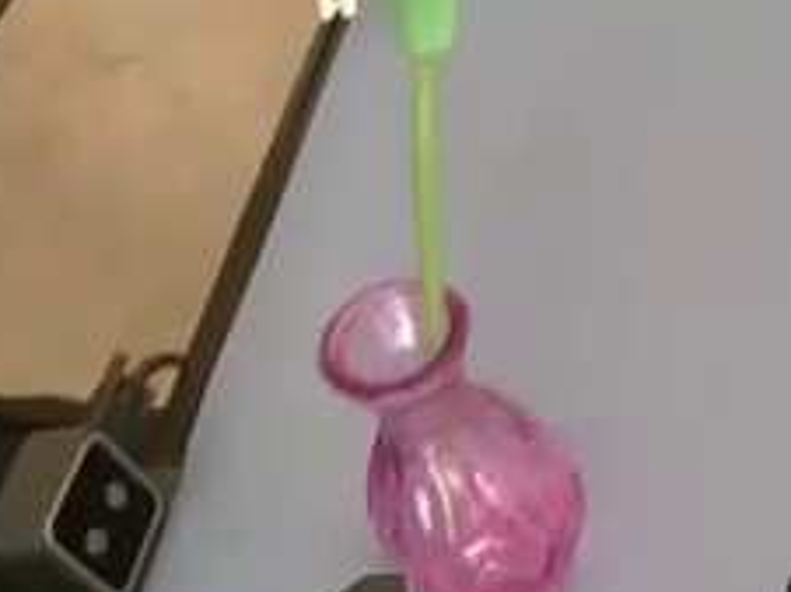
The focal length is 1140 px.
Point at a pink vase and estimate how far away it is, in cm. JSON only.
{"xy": [474, 478], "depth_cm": 29.5}
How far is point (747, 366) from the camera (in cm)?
38.0
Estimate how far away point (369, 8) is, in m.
0.573
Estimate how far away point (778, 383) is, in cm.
37.3
